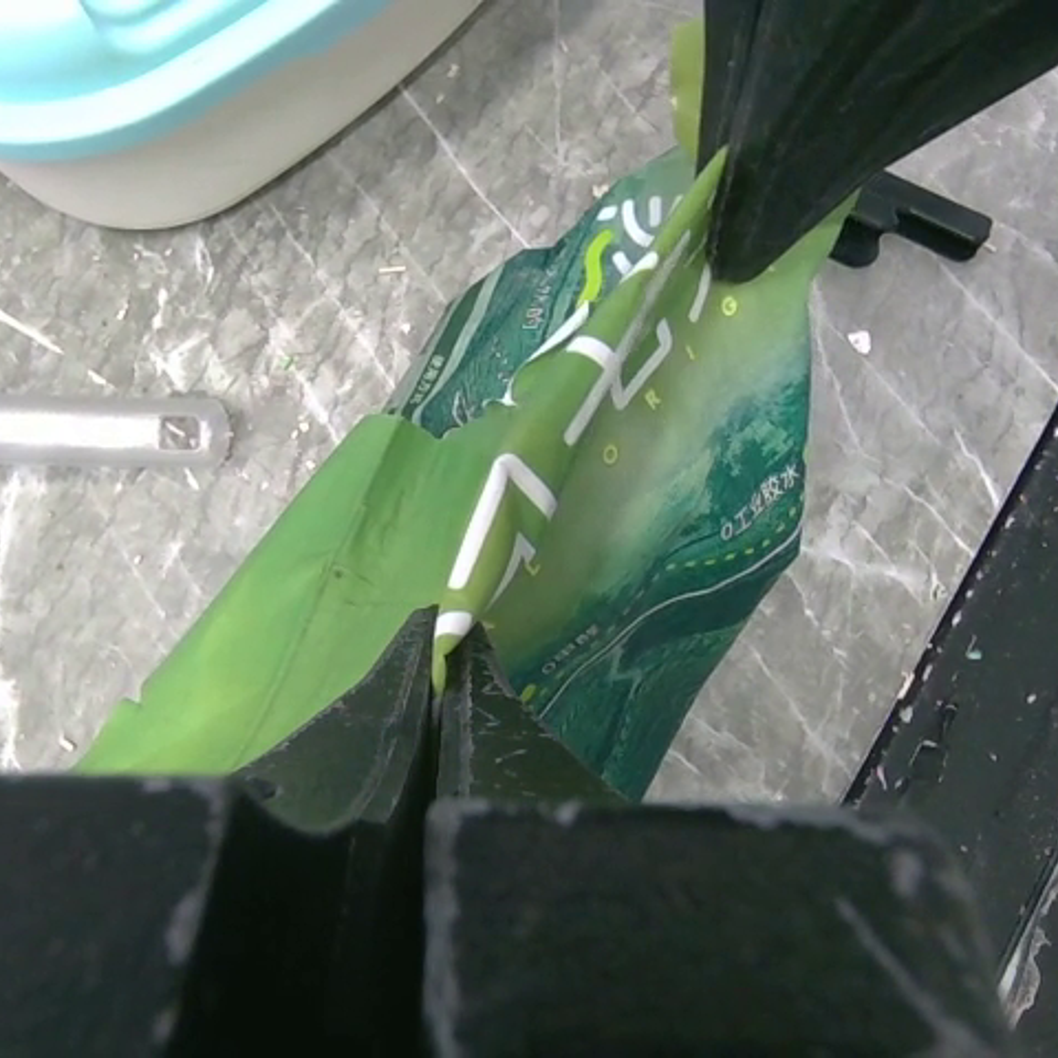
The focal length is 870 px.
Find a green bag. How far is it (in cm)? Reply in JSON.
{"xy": [523, 435], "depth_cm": 12.4}
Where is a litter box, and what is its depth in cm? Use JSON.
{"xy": [131, 111], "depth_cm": 25.4}
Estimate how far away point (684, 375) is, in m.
0.17
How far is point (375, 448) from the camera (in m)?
0.18
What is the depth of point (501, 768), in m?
0.08
